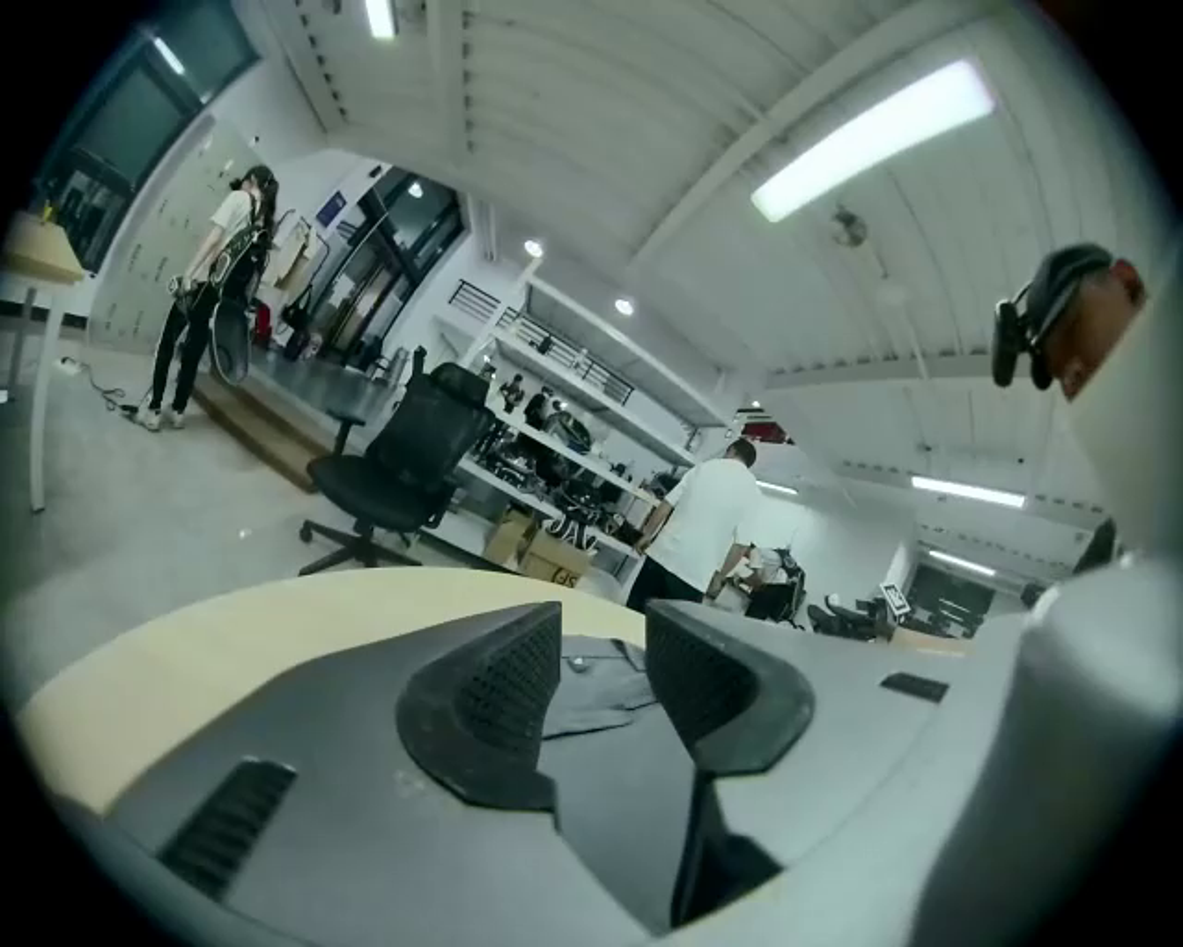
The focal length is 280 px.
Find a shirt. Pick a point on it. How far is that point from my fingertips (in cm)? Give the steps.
Where the fingertips would meet: pixel (617, 597), depth ≈ 11.0 cm
Shirt: pixel (716, 498), depth ≈ 143.8 cm
Forward = object depth − fingertip depth = 143.8 − 11.0 = 132.8 cm
Right of the fingertips ≈ 62.7 cm
Down from the fingertips ≈ 10.4 cm
Straight-line distance = √(forward² + right² + down²) = √(132.8² + 62.7² + 10.4²) = 147.2 cm
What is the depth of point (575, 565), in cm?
175.3
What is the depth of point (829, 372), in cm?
206.9
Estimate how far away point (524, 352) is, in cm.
162.7
